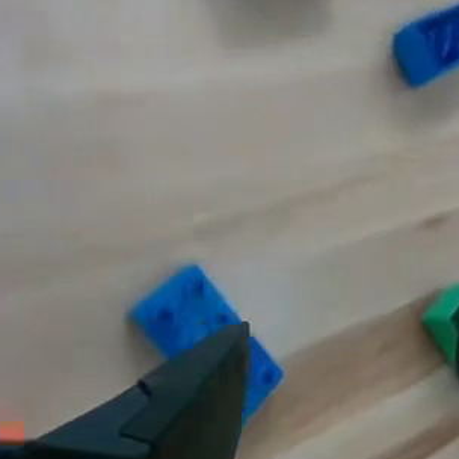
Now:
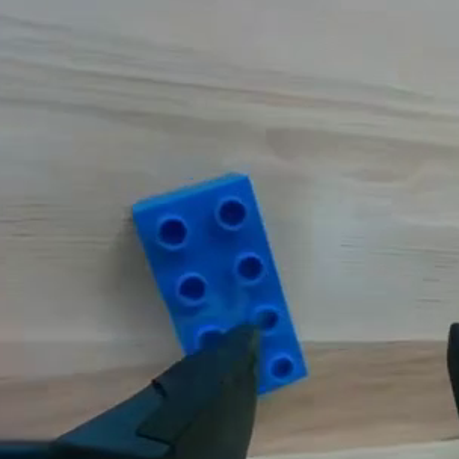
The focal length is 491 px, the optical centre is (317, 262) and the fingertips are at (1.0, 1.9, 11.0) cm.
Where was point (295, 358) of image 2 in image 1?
[272, 366]
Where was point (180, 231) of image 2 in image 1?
[169, 314]
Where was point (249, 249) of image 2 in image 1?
[216, 309]
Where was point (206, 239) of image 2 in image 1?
[186, 312]
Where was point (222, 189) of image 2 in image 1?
[183, 277]
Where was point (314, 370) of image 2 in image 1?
[288, 370]
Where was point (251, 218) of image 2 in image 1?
[208, 288]
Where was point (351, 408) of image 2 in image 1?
[328, 390]
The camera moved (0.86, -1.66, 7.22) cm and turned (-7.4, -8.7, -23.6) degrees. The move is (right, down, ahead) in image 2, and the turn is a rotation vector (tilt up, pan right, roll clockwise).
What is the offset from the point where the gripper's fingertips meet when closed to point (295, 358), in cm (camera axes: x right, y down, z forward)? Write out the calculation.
In image 1: (272, 366)
Lens distortion: small
With the camera's turn undone = (272, 366) rotated by (7.4, 8.7, 23.6) degrees = (321, 291)
Disparity in y = 291 - 358 = -67 px
Pixels from centre = 291 - 262 = 29 px
Depth = (focal length * move down - pixels from centre * move ahead) / disparity = (491 * (-1.66) - 29 * 7.22) / (-67) = (-815.06 - 209.38) / (-67) = -1024.44 / (-67) = 15.3 cm
Right of the camera = (x - centre x) * depth / focal length = (295 - 317) * 15.3 / 491 = -0.7 cm
Down from the camera = (y - centre y) * depth / focal length = (358 - 262) * 15.3 / 491 = 3.0 cm
Offset = (right, down, depth) - fingertips = (-0.7, 3.0, 15.3) - (1.0, 1.9, 11.0) = (-1.7, 1.1, 4.3) cm
Between the fingers? no
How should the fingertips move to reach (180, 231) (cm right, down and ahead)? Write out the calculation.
In image 1: (169, 314)
Lens distortion: small
With the camera's turn undone = (169, 314) rotated by (7.4, 8.7, 23.6) degrees = (250, 205)
Disparity in x = 250 - 180 = 70 px
Pixels from centre = 250 - 317 = -67 px
Depth = (focal length * move right - pixels from centre * move ahead) / disparity = (491 * 0.86 - (-67) * 7.22) / 70 = (422.26 - (-483.74)) / 70 = 906 / 70 = 12.9 cm
Right of the camera = (x - centre x) * depth / focal length = (180 - 317) * 12.9 / 491 = -3.6 cm
Down from the camera = (y - centre y) * depth / focal length = (231 - 262) * 12.9 / 491 = -0.8 cm
Offset = (right, down, depth) - fingertips = (-3.6, -0.8, 12.9) - (1.0, 1.9, 11.0) = (-4.6, -2.7, 1.9) cm
Between the fingers? no
